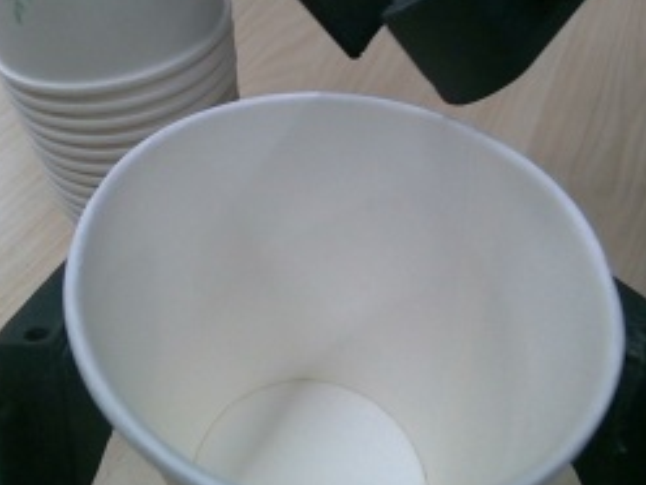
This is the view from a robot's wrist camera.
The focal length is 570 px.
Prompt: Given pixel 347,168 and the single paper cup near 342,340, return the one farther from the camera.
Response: The single paper cup near 342,340

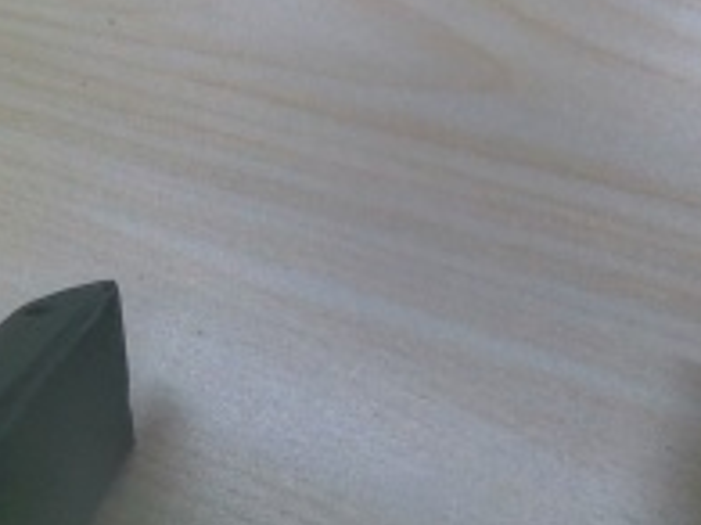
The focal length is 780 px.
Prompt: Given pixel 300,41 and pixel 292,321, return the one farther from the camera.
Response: Pixel 300,41

